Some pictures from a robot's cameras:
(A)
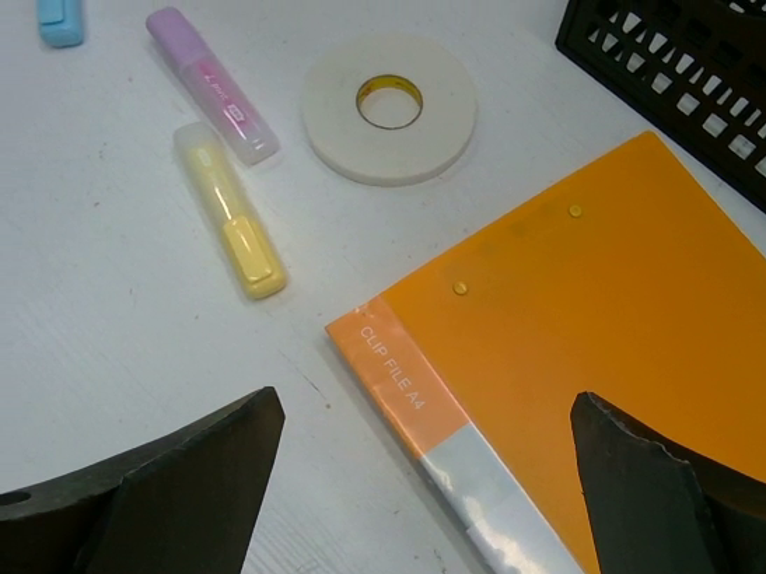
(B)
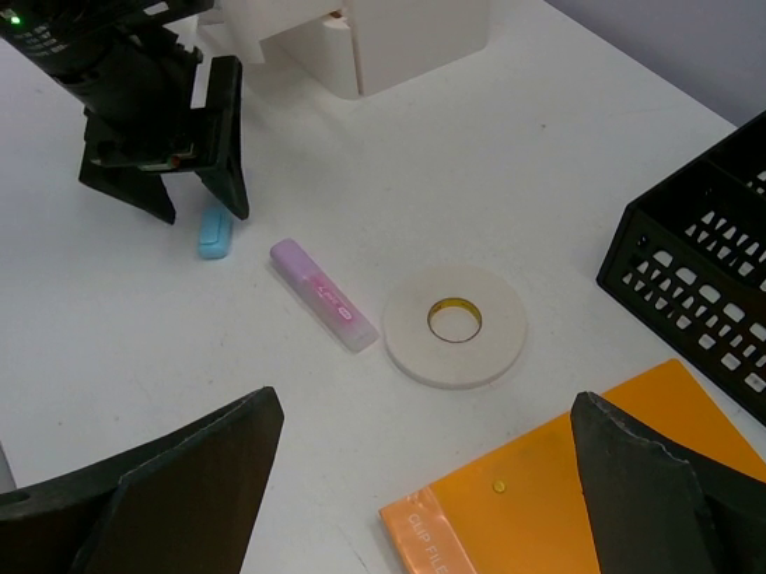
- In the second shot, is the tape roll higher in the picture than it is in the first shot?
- No
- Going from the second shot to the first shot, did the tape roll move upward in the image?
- Yes
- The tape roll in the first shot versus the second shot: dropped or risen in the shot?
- Risen
